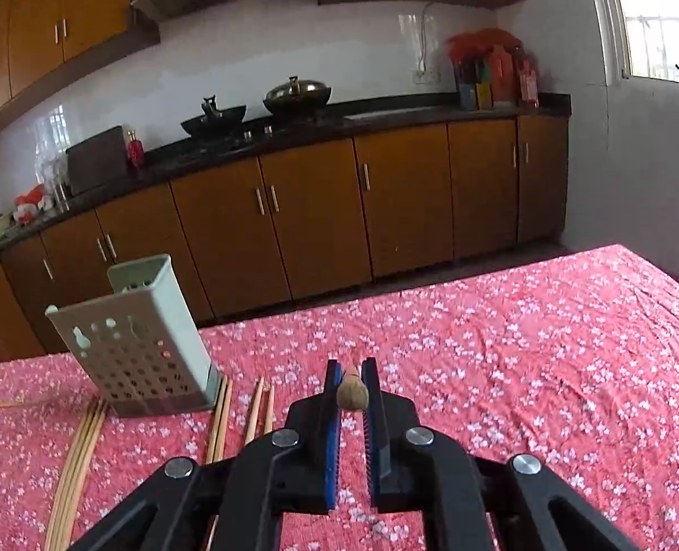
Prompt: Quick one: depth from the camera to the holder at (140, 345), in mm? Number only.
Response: 267

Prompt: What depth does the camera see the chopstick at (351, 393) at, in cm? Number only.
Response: 9.2

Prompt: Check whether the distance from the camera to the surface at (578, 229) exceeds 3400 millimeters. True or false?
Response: false

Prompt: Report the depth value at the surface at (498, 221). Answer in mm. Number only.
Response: 1619

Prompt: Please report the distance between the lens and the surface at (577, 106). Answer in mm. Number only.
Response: 1328

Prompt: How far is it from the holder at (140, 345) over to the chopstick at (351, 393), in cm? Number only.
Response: 25.3

